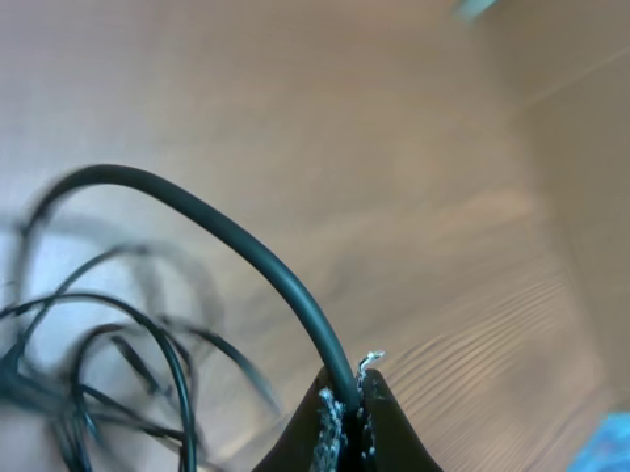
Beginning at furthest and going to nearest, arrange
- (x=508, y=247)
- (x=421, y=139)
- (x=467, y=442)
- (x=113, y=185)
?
(x=508, y=247) → (x=421, y=139) → (x=467, y=442) → (x=113, y=185)

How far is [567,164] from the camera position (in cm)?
73.9

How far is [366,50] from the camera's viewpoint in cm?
61.1

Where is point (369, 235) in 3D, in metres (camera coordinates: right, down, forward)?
(0.066, -0.001, 0.510)

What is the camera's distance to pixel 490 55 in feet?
2.70

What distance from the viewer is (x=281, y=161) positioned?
46.7cm

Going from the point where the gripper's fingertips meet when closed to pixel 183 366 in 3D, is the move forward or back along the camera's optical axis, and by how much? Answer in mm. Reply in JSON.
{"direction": "forward", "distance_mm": 258}

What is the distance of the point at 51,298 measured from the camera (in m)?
0.32

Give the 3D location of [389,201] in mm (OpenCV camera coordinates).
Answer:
(97, -45, 547)

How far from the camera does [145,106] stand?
398 millimetres

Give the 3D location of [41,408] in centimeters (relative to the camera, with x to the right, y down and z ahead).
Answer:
(-17.9, 11.4, 29.7)

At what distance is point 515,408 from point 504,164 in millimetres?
421

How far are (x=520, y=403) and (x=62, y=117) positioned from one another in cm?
63.7

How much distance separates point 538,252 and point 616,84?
30.8 cm

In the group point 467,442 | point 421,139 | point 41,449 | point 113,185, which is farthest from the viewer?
point 421,139

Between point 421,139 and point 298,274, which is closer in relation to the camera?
point 298,274

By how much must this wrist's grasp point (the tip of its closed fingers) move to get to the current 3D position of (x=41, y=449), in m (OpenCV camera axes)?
(-0.184, 0.104, 0.196)

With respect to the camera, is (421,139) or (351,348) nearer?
(351,348)

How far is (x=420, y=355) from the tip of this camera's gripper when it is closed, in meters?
0.44

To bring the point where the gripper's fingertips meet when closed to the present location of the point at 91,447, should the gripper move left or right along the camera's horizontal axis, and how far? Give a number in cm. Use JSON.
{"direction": "left", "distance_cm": 16.0}

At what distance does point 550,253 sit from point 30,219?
0.78m

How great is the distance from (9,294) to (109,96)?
7.08 inches

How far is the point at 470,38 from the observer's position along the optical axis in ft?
2.67

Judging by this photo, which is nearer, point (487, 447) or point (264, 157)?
point (264, 157)

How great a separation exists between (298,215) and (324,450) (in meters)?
0.40

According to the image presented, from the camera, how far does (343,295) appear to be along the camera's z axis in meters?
0.46

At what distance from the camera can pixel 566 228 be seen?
0.76 metres
